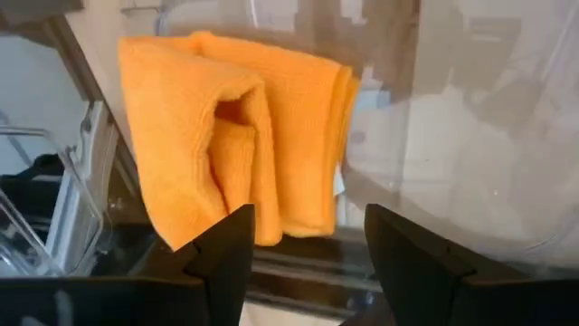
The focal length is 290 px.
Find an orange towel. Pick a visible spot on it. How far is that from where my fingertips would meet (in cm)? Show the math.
Where the fingertips would meet: pixel (317, 214), depth: about 10.9 cm
Orange towel: pixel (238, 103), depth: about 12.6 cm
Ahead = object depth - fingertip depth = 12.6 - 10.9 = 1.7 cm
Right of the fingertips: about -3.2 cm
Down from the fingertips: about -4.4 cm
Distance = sqrt(ahead^2 + right^2 + down^2) = sqrt(1.7^2 + (-3.2)^2 + (-4.4)^2) = 5.7 cm
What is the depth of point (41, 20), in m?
0.174
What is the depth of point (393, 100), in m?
0.139
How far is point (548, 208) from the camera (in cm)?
14.8
